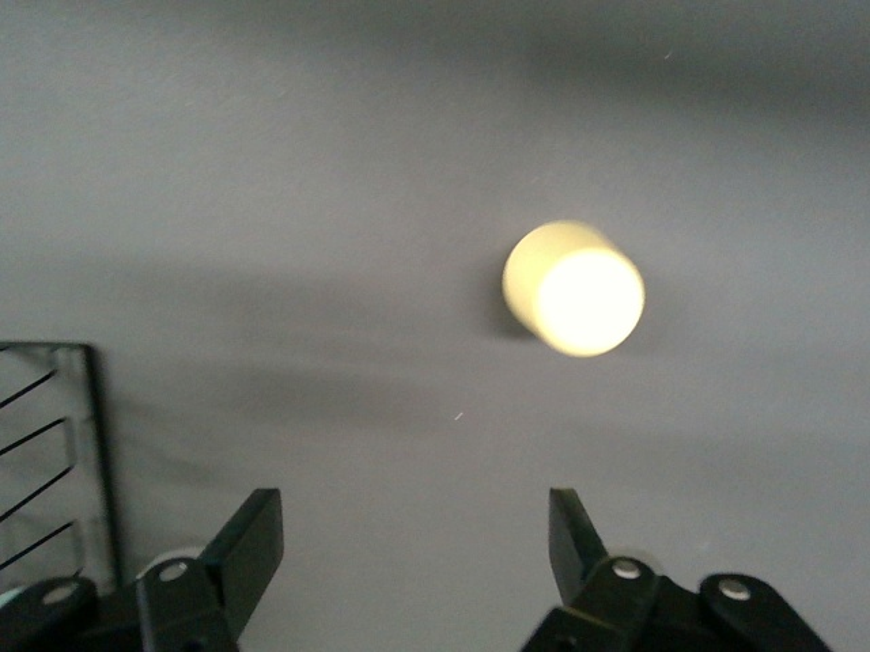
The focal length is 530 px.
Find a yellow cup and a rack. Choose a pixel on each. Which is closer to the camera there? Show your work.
Yellow cup: pixel (574, 290), depth ≈ 27.6 cm
Rack: pixel (55, 448), depth ≈ 40.5 cm
Comparison: 27.6 < 40.5
Closer: yellow cup
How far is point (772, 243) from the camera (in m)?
0.349
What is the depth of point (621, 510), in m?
0.400
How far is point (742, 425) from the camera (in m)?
0.380
